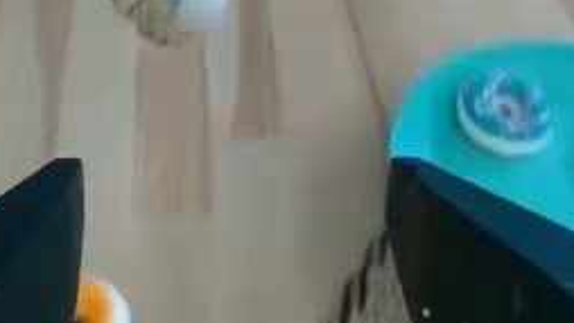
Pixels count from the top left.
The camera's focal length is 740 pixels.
Query: Let's figure out how wide the blue donut is.
Result: 4.7 cm
